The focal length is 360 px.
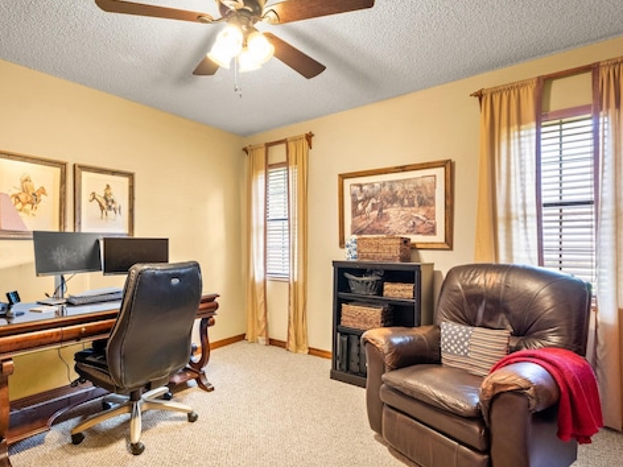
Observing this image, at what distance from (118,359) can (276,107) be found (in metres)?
2.76

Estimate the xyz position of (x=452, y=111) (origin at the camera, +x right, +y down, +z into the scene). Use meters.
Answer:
(1.20, -1.05, 3.26)

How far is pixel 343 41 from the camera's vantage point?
8.35 feet

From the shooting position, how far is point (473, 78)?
3160mm

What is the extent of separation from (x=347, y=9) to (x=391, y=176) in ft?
6.62

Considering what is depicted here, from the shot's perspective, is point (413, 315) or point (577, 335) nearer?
point (577, 335)

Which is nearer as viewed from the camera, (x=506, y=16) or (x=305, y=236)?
(x=506, y=16)

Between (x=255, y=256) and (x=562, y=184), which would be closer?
(x=562, y=184)

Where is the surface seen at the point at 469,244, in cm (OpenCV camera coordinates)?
(133, 10, 318)

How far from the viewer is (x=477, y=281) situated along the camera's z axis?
2.57 meters

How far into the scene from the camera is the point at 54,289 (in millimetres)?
2784

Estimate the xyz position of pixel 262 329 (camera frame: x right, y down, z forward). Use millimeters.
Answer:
(-618, 1172, 4330)

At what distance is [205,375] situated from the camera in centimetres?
309

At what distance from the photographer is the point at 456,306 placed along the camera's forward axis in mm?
2602

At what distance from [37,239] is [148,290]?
3.80 feet

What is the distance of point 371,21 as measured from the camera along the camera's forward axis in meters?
2.32

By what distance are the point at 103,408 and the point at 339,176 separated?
2977 mm

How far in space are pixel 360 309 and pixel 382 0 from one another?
2.35 metres

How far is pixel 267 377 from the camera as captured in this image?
329cm

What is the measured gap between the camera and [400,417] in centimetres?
209

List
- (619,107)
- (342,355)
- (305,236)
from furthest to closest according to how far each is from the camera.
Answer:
(305,236)
(342,355)
(619,107)

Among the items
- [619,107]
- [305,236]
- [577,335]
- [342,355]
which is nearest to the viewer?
[577,335]

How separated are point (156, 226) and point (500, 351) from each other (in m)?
3.18
